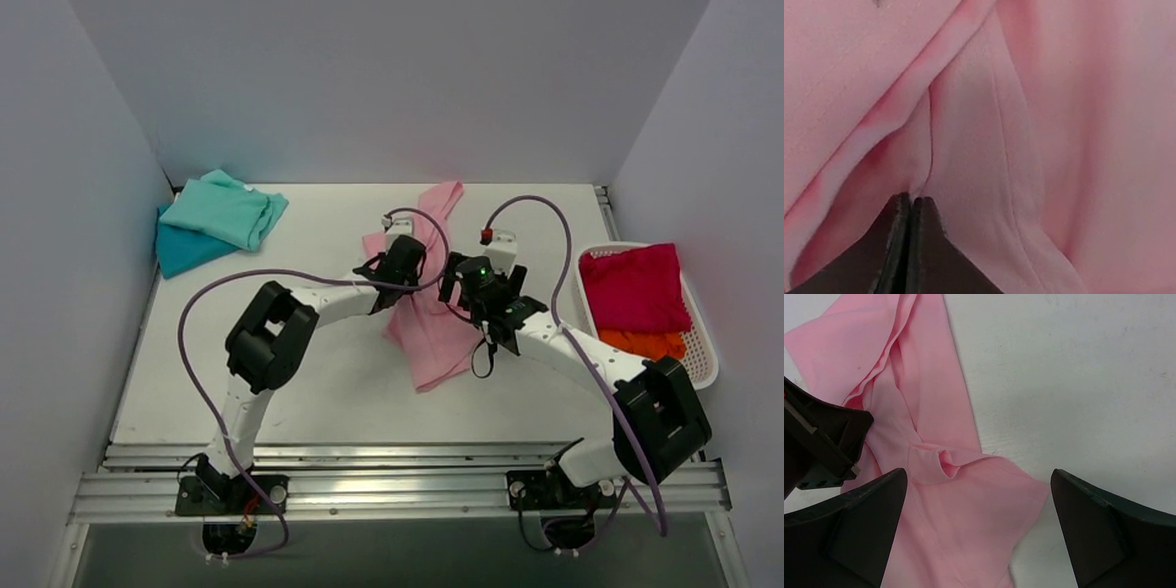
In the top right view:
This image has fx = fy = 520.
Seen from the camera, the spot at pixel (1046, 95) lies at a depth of 18 centimeters.
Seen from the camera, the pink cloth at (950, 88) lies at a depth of 16 centimeters.
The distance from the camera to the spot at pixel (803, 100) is 15 centimeters.
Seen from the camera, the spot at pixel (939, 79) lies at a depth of 16 centimeters.
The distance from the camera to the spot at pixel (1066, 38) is 18 centimeters.
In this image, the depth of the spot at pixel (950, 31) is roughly 16 centimeters.
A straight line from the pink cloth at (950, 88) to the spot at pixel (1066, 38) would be 4 centimeters long.
